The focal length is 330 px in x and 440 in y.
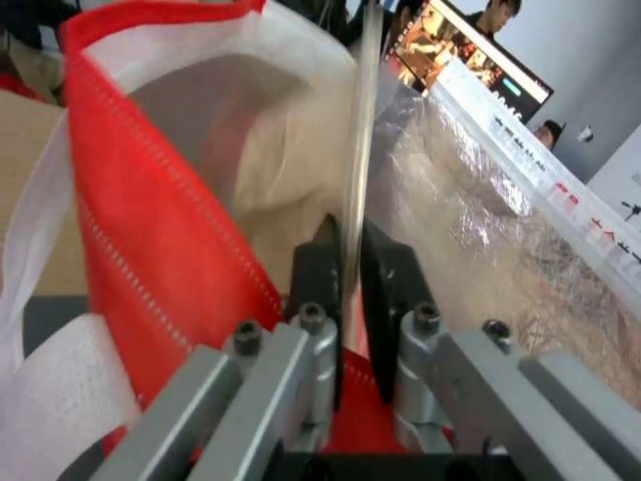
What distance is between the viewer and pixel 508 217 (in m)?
0.299

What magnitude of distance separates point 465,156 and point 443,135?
0.092 feet

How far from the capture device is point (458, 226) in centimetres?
32.2

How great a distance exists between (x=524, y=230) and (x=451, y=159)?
86 millimetres

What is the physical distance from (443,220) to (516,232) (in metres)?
0.066

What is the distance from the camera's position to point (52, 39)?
4.941 feet

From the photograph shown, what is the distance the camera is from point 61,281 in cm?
31.8

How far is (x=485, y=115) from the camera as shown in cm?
31.9

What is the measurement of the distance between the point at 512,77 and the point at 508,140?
97.8 cm

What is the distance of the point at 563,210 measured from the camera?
27.4 centimetres

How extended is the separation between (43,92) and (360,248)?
179.4 cm

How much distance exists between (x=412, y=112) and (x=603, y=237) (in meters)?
0.185

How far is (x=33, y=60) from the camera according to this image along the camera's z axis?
4.599ft

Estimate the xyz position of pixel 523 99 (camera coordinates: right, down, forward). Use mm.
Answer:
(675, -352, 1062)

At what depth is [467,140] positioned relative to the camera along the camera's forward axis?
1.066 feet

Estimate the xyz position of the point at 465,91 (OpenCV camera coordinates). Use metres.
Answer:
(0.147, -0.114, 0.326)

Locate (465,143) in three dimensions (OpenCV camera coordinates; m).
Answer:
(0.148, -0.075, 0.326)

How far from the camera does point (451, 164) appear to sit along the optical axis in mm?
332
